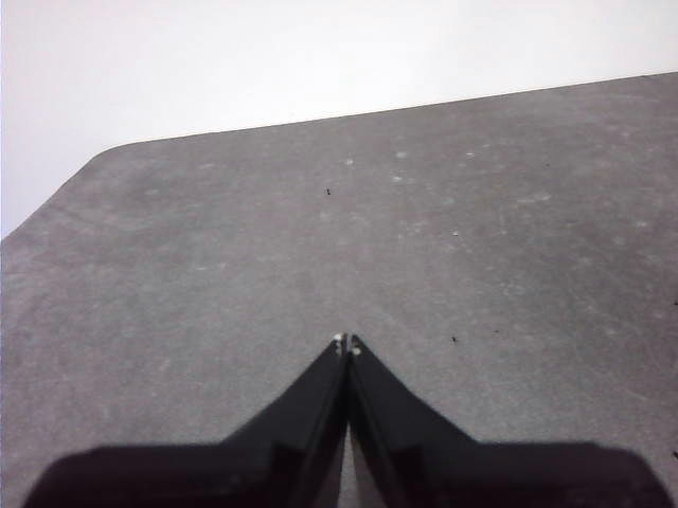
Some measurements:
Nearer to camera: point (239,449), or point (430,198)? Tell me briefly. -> Point (239,449) is closer to the camera.
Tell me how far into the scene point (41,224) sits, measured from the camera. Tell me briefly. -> Looks like 54.0 cm.
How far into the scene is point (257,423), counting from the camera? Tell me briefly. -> Around 8.5 cm.
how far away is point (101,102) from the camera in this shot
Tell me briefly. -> 69.7 cm or so.
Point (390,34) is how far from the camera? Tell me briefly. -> About 69.4 cm.
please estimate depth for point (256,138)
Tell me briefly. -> Estimated at 72.2 cm.
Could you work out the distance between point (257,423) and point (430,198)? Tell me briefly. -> About 41.8 cm apart.
